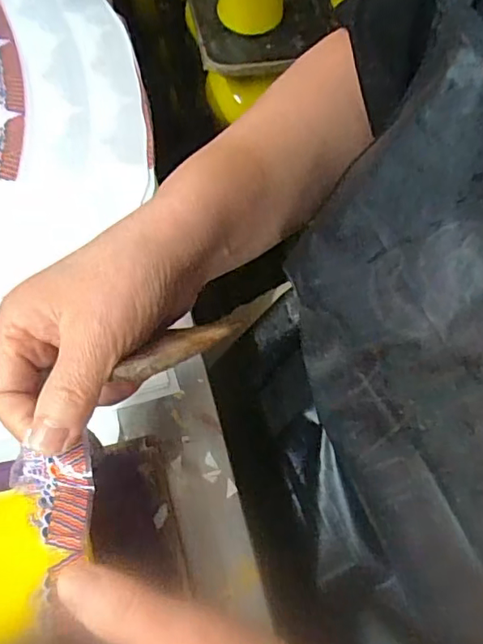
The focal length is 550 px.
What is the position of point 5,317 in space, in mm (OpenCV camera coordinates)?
(-108, -1, 243)

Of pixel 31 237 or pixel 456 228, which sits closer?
pixel 456 228

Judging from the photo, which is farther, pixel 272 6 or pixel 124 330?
pixel 272 6

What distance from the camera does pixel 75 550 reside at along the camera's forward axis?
0.21 meters

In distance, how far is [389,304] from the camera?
9.75 inches

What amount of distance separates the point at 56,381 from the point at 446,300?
16.2cm

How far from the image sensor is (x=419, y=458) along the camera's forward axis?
0.810ft

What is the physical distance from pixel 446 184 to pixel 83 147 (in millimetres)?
304

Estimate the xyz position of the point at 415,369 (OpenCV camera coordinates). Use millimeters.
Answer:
(72, 22, 240)

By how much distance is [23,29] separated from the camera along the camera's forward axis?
485mm

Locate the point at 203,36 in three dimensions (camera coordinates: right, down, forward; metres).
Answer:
(-0.043, -0.292, 0.595)

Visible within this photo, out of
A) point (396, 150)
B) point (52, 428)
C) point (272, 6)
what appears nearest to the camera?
point (52, 428)

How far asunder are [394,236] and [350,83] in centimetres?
13.6

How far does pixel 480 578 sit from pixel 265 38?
0.57 meters

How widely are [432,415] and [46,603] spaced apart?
0.578 ft

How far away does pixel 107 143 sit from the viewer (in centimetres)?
44.2

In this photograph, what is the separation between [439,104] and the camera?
0.24 meters

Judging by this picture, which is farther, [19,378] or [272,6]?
[272,6]

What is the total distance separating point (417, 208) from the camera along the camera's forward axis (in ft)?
0.80

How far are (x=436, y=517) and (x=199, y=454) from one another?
0.510 feet

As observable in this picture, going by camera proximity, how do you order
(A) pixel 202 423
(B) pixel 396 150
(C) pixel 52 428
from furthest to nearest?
(A) pixel 202 423
(B) pixel 396 150
(C) pixel 52 428

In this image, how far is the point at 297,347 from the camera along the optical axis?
46.7cm

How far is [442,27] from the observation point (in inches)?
10.02
